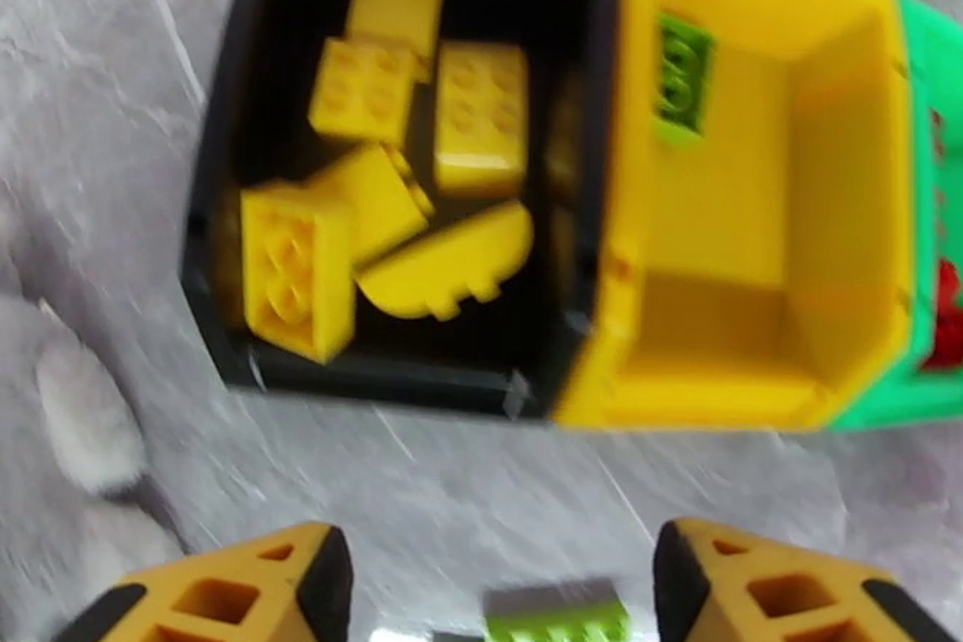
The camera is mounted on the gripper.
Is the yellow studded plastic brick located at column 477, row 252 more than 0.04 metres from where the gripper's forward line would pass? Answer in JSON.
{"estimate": false}
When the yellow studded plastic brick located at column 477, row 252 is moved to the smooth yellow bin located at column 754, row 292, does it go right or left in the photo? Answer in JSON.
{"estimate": "right"}
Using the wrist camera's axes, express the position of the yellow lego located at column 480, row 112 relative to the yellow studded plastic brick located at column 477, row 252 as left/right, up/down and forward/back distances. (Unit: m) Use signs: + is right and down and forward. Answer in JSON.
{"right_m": 0.000, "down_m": -0.052, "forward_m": 0.014}
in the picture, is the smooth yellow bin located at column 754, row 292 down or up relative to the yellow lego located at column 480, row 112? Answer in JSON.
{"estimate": "down"}
